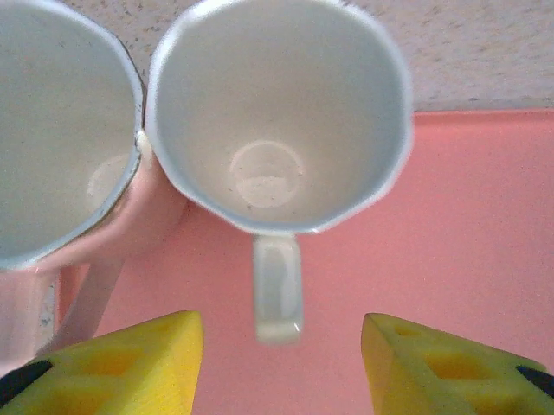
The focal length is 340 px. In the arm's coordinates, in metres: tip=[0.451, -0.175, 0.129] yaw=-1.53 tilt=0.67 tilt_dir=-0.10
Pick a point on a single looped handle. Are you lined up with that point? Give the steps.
Single looped handle: pixel (278, 290)
Where the gripper would land if lowered straight down: (278, 325)
Error right in the image ≈ -0.001 m
Error up in the image ≈ 0.011 m
Image right, in the arm's axes = (cos(yaw), sin(yaw)) = (cos(-1.53), sin(-1.53)) = (0.041, -0.999)
Image up, in the arm's axes = (-sin(yaw), cos(yaw)) = (0.999, 0.041)
Move = error right × image right + error up × image up = -0.001 × (0.041, -0.999) + 0.011 × (0.999, 0.041) = (0.011, 0.001) m
Target = tip + move = (0.451, -0.175) + (0.011, 0.001) = (0.462, -0.174) m
Distance to move = √(0.011² + 0.001²) = 0.011 m
Lined up (within 0.02 m)? 0.011 < 0.02, so yes
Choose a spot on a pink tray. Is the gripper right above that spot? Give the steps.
Pink tray: pixel (467, 251)
Where the gripper would land if lowered straight down: (278, 325)
Error right in the image ≈ 0.129 m
Error up in the image ≈ 0.031 m
Image right, in the arm's axes = (cos(yaw), sin(yaw)) = (cos(-1.53), sin(-1.53)) = (0.041, -0.999)
Image up, in the arm's axes = (-sin(yaw), cos(yaw)) = (0.999, 0.041)
Move = error right × image right + error up × image up = 0.129 × (0.041, -0.999) + 0.031 × (0.999, 0.041) = (0.036, -0.128) m
Target = tip + move = (0.451, -0.175) + (0.036, -0.128) = (0.487, -0.303) m
Distance to move = √(0.036² + (-0.128)²) = 0.133 m
Lined up (within 0.02 m)? 0.133 ≥ 0.02, so no
